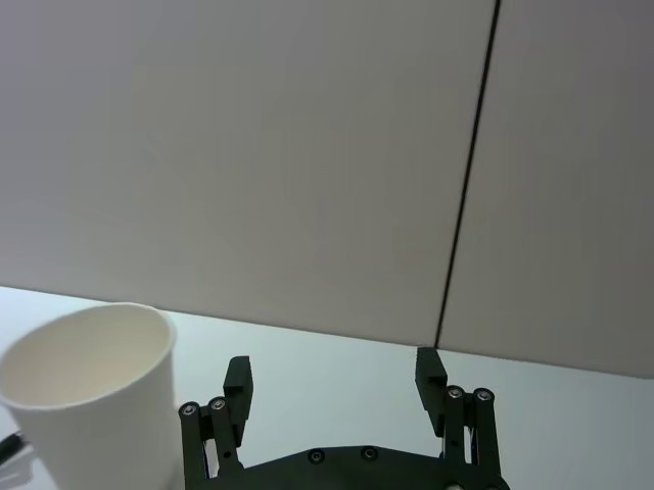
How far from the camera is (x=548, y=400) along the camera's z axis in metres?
0.346

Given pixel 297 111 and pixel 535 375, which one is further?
pixel 535 375

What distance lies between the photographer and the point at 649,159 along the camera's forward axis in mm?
288

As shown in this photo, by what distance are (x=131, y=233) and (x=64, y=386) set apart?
221 mm

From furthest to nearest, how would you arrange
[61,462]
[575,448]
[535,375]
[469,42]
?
[535,375], [575,448], [469,42], [61,462]

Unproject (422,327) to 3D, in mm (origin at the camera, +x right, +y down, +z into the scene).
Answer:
(99, 82, 403)

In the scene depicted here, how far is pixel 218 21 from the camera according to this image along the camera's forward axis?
311mm

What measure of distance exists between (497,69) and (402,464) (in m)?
0.276

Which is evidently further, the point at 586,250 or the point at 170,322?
the point at 586,250

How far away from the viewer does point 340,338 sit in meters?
0.412

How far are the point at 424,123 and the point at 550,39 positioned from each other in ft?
0.317

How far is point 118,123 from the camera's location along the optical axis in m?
0.372

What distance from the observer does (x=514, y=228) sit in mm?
335

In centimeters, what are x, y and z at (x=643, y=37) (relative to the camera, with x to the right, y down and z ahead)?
(20.5, -13.4, 25.7)

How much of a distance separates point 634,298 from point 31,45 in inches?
22.44

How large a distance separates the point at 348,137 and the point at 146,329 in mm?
210

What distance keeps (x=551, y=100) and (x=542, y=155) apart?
40 millimetres

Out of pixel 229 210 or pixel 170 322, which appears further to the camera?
pixel 229 210

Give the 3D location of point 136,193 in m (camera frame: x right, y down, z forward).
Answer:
(-0.189, -0.053, 0.405)

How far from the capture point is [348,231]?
1.221 ft

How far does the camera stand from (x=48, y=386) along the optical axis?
0.231 m

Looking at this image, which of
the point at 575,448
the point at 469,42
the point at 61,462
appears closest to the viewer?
the point at 61,462

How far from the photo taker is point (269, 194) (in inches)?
14.68
